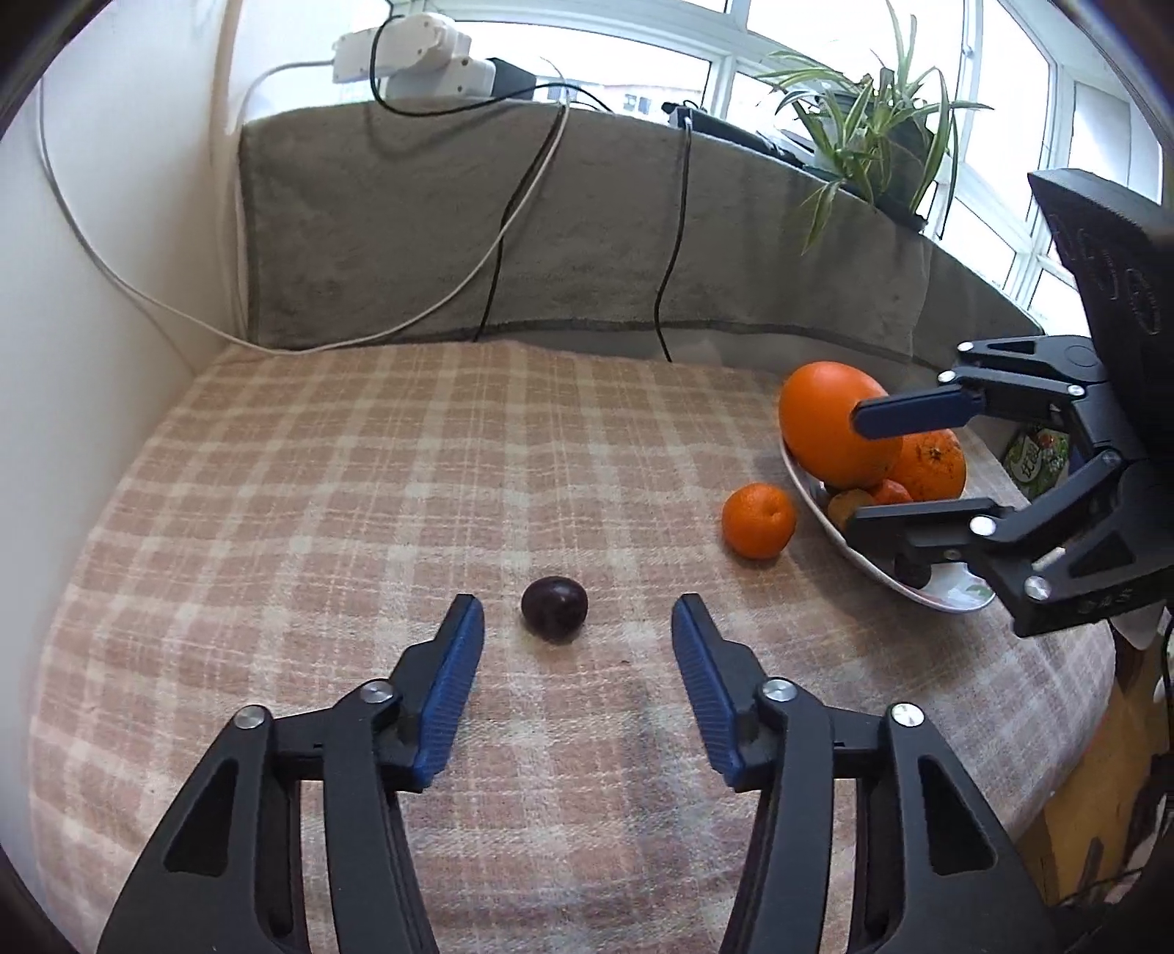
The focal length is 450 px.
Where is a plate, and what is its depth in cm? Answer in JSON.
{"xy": [952, 591], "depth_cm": 18.5}
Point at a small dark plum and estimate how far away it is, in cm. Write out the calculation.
Position in the image: (552, 601)
Opposite edges: (524, 592), (583, 622)
Size in pixels = √((583 - 524)² + (622 - 592)²) = 66 px
Physical size ≈ 2.5 cm
Depth = focal length × physical size / size in pixels = 450 × 2.5 / 66 = 17.0 cm
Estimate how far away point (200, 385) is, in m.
0.243
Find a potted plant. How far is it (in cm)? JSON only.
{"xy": [902, 166], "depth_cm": 26.6}
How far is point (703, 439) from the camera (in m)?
0.283
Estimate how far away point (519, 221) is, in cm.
29.1
